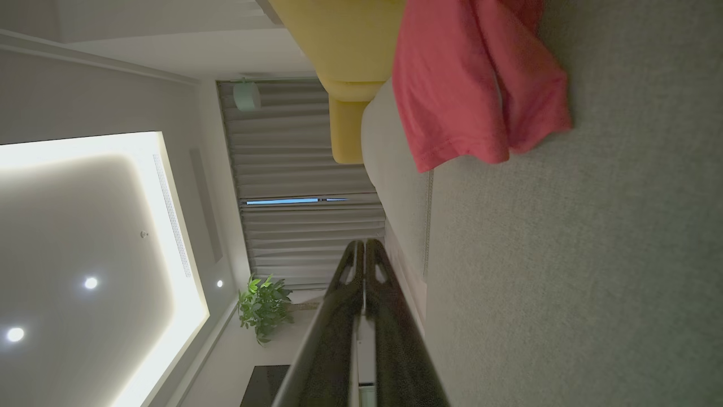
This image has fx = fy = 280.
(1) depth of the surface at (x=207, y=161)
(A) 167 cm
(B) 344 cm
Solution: (B)
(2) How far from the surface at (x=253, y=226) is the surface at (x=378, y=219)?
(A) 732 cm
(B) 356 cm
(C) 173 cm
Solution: (C)
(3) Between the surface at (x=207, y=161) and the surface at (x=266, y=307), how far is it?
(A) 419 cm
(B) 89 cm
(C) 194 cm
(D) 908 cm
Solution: (C)
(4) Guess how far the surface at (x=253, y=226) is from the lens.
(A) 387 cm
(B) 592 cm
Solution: (A)
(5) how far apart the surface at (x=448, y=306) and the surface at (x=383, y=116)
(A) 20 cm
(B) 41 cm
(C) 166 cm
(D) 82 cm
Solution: (D)
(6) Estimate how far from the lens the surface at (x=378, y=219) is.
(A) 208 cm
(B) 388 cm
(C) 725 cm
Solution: (B)
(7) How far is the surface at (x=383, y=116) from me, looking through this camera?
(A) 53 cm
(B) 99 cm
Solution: (B)
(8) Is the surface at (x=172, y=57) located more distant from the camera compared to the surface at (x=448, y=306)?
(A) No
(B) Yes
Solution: (B)
